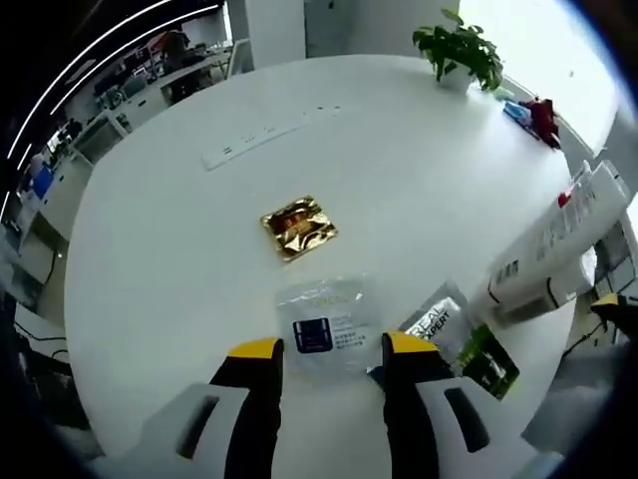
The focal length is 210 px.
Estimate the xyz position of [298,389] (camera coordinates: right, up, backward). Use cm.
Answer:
(-2.1, -12.3, -14.0)

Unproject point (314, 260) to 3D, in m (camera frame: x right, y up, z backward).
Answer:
(-0.009, -0.020, -0.200)

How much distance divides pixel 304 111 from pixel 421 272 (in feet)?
1.17

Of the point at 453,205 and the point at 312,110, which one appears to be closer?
the point at 453,205

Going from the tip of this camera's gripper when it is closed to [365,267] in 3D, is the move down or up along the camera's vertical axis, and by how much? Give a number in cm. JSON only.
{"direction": "up", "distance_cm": 2.4}

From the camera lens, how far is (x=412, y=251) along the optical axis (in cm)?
20.2

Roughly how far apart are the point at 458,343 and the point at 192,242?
0.978ft

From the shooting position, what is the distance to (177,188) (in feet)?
0.86

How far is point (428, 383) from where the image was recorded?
0.174 feet

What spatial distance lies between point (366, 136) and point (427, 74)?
2.449ft

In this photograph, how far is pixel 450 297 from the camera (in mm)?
173

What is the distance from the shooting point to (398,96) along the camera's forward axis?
1.372 feet

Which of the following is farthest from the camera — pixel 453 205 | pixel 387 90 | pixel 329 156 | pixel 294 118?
pixel 387 90

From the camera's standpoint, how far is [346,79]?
0.48 meters

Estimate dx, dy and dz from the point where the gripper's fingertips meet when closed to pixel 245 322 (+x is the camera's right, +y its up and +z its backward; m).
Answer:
(-0.067, -0.024, -0.045)

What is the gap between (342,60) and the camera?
663mm

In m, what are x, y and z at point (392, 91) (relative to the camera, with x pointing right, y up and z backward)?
(0.181, 0.392, -0.438)

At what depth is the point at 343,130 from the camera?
1.039 ft

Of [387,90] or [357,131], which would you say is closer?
[357,131]

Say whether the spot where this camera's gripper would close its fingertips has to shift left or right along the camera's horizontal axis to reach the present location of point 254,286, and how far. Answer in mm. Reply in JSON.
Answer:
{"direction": "left", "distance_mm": 62}

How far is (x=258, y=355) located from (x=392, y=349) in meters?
0.06

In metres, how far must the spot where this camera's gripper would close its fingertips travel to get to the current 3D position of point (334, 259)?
0.08

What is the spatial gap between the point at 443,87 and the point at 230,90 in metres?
0.73

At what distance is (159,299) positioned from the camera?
0.578 feet

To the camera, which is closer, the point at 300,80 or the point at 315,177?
the point at 315,177

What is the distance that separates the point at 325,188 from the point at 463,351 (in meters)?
0.23

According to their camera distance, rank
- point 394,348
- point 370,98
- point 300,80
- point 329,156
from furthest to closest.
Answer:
point 300,80 → point 370,98 → point 329,156 → point 394,348
